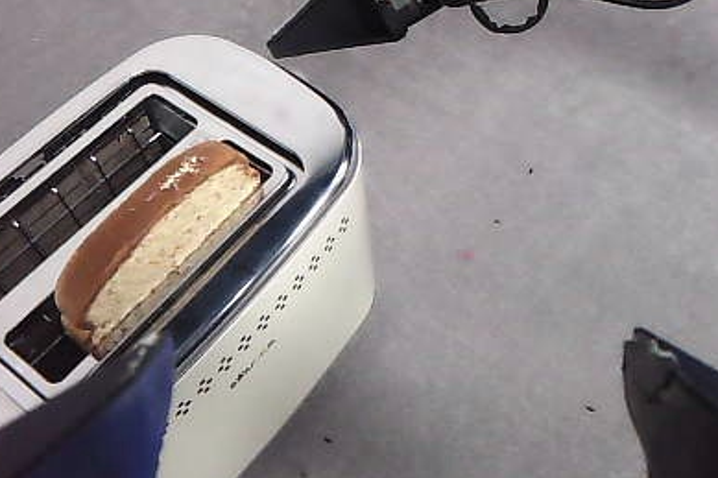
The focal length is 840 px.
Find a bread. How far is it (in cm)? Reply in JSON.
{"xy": [117, 277], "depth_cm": 33.8}
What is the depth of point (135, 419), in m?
0.111
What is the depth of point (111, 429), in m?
0.105
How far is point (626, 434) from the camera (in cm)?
51.9
